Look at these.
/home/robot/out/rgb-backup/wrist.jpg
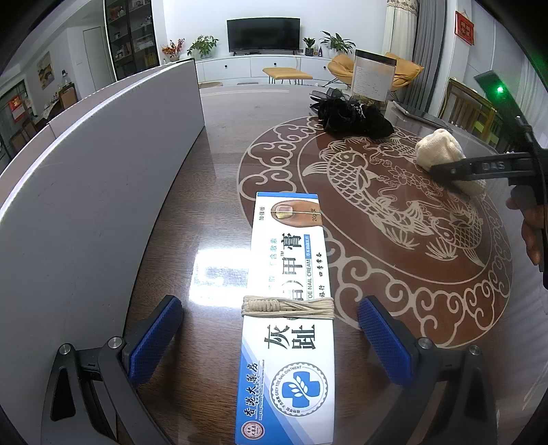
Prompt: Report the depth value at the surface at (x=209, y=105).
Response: Approximately 31.5 cm.

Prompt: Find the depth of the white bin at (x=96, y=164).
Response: It's about 7.7 cm away.

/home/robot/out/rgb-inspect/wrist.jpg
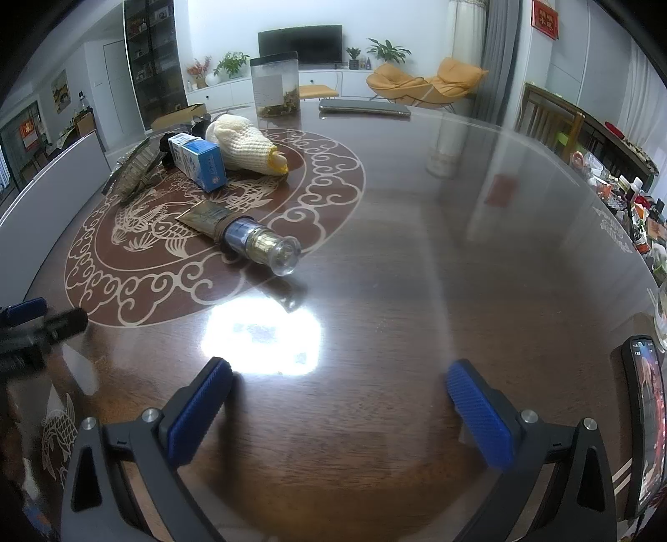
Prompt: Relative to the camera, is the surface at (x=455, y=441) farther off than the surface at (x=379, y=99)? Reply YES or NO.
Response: NO

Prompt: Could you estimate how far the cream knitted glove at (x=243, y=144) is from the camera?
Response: 19.5 cm, roughly.

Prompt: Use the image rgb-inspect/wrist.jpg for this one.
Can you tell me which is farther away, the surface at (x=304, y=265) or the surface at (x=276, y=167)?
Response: The surface at (x=276, y=167) sits farther back.

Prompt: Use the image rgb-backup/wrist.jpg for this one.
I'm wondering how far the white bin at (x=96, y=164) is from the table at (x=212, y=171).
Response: Roughly 12.3 cm in a straight line.

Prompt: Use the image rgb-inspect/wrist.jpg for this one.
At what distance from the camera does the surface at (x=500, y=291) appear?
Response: 14.5 cm, roughly.

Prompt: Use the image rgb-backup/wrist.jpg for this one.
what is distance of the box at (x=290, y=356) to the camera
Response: Looks like 7.8 cm.

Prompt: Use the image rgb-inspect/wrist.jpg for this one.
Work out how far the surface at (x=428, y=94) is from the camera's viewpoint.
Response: Depth: 131.7 cm.

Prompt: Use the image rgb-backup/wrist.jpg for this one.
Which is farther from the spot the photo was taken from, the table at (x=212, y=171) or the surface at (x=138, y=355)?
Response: The table at (x=212, y=171) is further.

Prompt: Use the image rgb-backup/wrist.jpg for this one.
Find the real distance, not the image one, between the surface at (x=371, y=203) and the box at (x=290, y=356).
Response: 14.3 cm or so.

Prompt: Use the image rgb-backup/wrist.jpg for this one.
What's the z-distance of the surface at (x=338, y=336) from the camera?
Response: Roughly 10.6 cm.

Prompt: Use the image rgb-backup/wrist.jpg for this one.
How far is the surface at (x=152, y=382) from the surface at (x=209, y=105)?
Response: roughly 39.6 cm

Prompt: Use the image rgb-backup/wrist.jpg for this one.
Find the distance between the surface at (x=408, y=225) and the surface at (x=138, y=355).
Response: 20.0 cm or so.

